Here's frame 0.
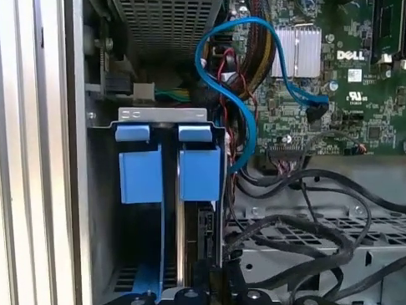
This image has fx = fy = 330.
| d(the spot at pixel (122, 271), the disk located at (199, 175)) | 124 mm |
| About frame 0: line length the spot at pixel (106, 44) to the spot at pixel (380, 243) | 234 mm |
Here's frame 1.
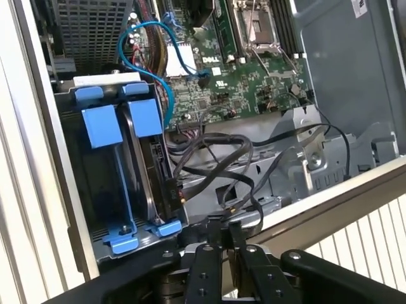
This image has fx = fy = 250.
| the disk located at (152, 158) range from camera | 186 mm |
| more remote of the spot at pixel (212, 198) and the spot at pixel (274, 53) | the spot at pixel (274, 53) |
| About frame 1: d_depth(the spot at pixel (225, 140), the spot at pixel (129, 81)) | 166 mm |
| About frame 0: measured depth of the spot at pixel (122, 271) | 244 mm |
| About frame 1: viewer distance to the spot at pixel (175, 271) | 106 mm |
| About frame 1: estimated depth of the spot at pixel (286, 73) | 386 mm |
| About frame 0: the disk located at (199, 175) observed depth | 168 mm |
